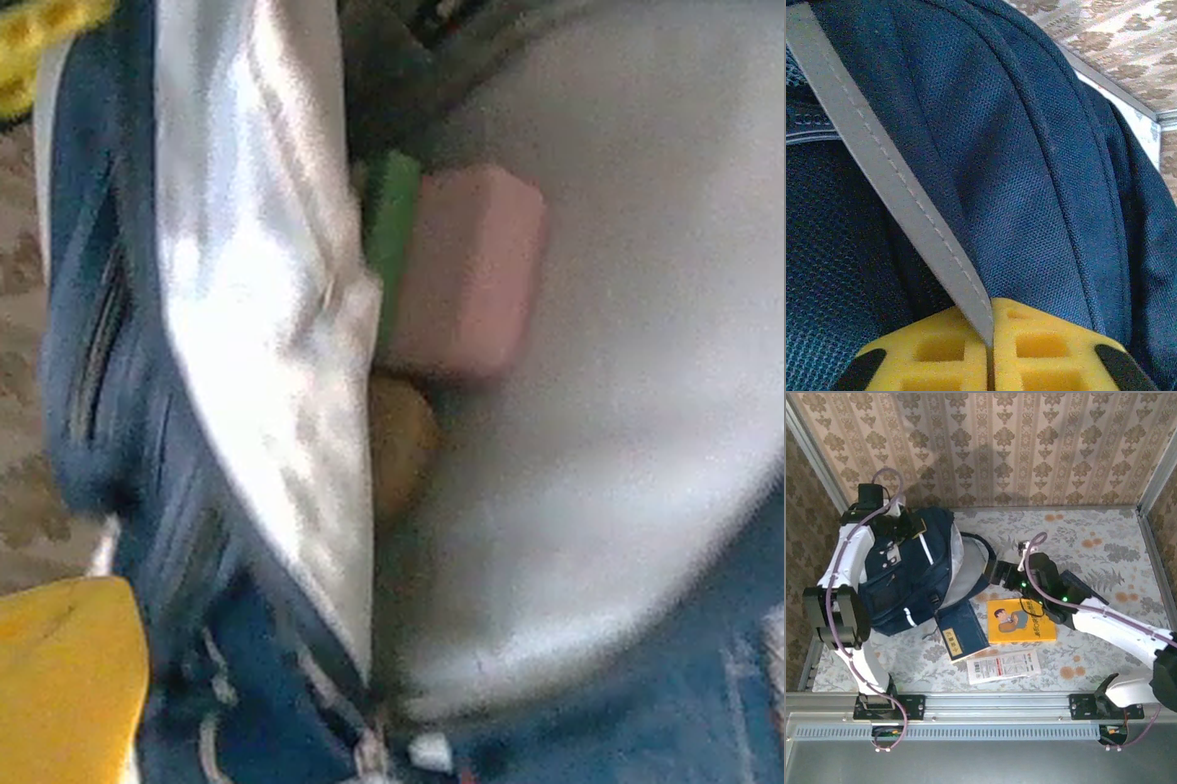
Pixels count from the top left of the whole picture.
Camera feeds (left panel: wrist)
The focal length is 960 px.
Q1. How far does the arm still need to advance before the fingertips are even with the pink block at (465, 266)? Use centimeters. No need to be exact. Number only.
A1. 22

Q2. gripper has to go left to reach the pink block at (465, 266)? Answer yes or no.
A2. yes

